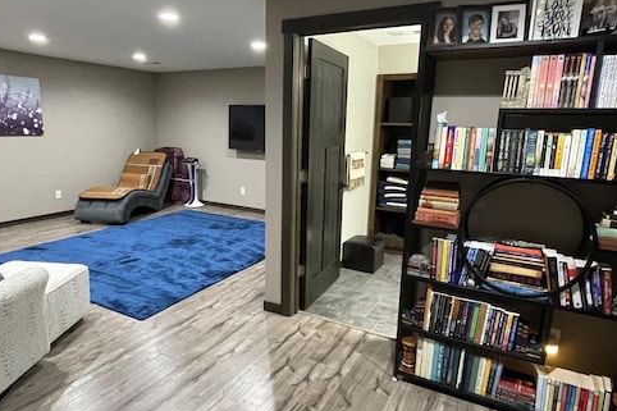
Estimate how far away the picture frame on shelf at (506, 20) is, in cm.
179.6
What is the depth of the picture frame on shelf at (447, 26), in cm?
190.7
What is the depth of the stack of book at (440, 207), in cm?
206.4
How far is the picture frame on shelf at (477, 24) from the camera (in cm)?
184.6
